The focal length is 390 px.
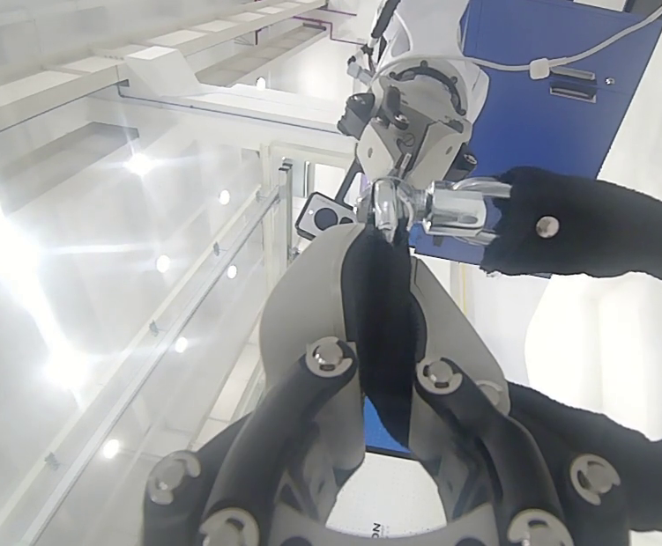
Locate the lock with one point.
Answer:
[452, 212]

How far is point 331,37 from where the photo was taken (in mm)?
5486

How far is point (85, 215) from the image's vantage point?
333.1cm

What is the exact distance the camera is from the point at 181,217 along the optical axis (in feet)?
13.874

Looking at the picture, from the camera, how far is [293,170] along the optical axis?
5.458 meters

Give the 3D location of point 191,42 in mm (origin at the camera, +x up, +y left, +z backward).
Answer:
(2157, 1255, -3840)

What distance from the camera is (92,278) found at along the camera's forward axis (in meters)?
3.495

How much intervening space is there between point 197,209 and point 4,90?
182.1 cm

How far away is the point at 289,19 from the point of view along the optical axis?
18.055ft

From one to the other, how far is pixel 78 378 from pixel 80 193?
4.956ft

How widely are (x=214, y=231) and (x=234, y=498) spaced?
4.870 metres

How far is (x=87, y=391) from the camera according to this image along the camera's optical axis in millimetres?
3693

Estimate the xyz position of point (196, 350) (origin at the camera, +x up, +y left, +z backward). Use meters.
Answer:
(-0.859, 1.437, -4.640)

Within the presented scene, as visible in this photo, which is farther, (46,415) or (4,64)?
(46,415)

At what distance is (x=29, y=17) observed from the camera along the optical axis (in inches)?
112.98

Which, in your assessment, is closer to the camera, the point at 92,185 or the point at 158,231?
the point at 92,185

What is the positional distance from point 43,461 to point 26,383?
682 millimetres

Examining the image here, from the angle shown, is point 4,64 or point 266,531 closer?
point 266,531
